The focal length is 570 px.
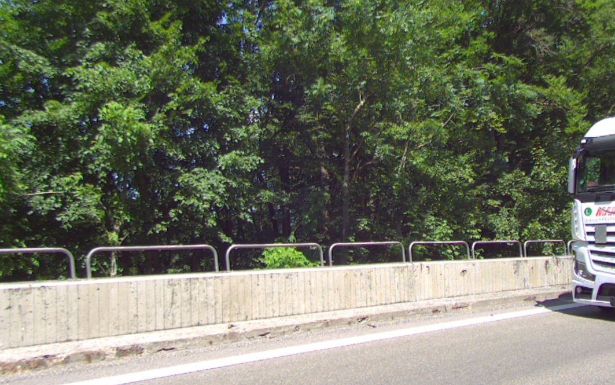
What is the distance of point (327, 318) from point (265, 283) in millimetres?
1090

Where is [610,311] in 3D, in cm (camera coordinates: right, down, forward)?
(553, 208, 1024)

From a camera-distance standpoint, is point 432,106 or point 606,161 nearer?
point 606,161

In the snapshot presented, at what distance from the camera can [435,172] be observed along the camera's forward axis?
22.8 meters

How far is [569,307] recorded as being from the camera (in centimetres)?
1076

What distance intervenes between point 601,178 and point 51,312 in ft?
29.2

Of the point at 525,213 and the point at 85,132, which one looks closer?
the point at 85,132

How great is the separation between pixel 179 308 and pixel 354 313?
2755mm

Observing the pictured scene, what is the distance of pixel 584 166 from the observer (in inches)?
410

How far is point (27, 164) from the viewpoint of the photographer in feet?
46.2

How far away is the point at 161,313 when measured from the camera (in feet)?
25.4

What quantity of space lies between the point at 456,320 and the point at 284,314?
281 centimetres

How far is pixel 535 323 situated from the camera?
8.88 m

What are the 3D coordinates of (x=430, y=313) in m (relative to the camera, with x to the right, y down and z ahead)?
(2.13, 2.02, 9.80)

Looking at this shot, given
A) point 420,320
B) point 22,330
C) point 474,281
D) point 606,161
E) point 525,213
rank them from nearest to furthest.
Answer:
1. point 22,330
2. point 420,320
3. point 606,161
4. point 474,281
5. point 525,213

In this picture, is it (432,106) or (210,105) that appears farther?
(432,106)

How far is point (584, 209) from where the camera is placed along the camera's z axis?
1008cm

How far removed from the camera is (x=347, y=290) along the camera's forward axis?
9777mm

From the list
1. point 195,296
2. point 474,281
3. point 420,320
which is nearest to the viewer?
point 195,296

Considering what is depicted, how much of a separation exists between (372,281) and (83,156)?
743cm

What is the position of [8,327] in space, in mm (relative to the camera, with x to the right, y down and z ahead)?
(-3408, 1484, 6570)

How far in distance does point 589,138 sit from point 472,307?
3.62m

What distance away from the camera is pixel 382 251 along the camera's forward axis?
19.2 meters
